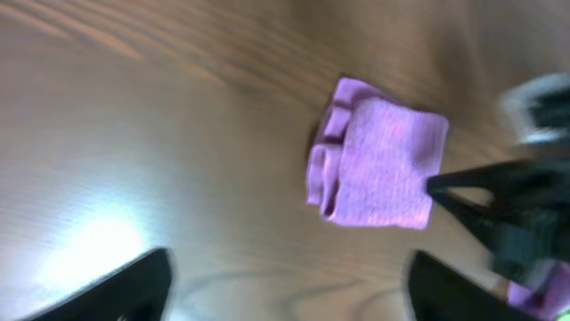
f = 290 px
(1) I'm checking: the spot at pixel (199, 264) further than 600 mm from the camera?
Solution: No
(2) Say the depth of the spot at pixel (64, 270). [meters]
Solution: 0.255 m
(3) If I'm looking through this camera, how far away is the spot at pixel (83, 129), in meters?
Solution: 0.249 m
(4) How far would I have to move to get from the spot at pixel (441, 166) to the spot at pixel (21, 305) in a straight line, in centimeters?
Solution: 46.2 cm
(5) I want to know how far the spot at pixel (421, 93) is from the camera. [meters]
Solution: 0.353 m
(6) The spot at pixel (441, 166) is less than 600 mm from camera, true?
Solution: Yes
